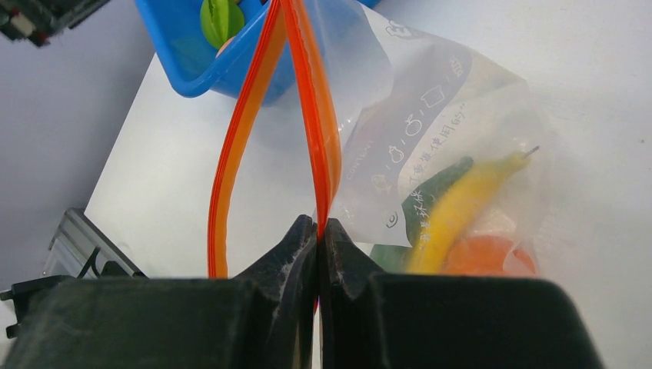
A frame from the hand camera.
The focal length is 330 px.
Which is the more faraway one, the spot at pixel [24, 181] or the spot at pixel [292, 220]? the spot at pixel [24, 181]
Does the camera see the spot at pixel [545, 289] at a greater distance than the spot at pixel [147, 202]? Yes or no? no
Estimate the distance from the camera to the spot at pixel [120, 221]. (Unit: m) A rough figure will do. 0.56 metres
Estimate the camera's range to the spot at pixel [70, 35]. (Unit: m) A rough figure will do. 0.54 metres
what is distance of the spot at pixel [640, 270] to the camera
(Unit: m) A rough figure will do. 0.25 metres
